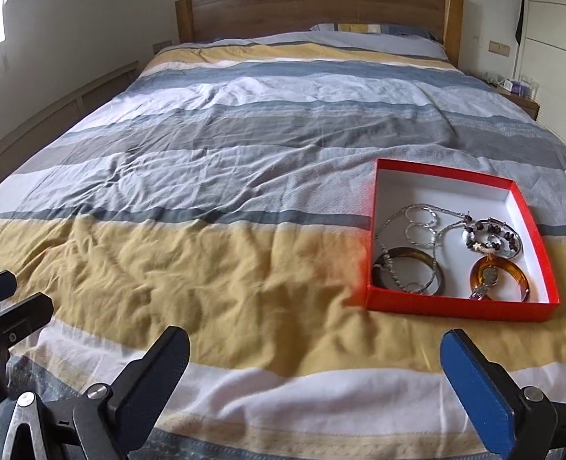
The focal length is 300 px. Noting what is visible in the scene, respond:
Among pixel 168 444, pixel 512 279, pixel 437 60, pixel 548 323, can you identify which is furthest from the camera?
pixel 437 60

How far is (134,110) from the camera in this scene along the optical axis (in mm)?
849

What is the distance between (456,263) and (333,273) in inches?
5.38

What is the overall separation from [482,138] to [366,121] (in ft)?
0.82

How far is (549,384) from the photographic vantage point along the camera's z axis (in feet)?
0.48

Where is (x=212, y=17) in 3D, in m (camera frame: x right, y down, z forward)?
(-0.507, -1.402, 1.550)

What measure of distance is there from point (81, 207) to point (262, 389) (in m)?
0.42

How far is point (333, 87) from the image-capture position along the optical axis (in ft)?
2.55

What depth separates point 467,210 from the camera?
331 millimetres

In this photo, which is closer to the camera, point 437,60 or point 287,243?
point 287,243

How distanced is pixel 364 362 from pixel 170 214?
0.30m

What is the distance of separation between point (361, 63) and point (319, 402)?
1.27 meters

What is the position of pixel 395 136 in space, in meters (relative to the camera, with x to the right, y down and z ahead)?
(0.200, -0.172, 0.489)

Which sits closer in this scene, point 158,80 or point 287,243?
point 287,243

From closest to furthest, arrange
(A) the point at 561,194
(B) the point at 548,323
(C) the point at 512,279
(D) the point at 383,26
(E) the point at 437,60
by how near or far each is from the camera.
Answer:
(B) the point at 548,323 → (C) the point at 512,279 → (A) the point at 561,194 → (E) the point at 437,60 → (D) the point at 383,26

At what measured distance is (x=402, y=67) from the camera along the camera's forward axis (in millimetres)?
1030

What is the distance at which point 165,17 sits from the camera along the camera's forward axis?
62.86 inches

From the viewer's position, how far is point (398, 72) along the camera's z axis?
954 mm

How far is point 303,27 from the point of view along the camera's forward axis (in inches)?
59.61

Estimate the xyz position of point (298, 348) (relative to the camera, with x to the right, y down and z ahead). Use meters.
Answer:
(0.011, 0.097, 0.229)

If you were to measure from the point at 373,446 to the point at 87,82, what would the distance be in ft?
7.14

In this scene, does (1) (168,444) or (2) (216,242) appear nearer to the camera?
(1) (168,444)

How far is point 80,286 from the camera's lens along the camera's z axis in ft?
0.94
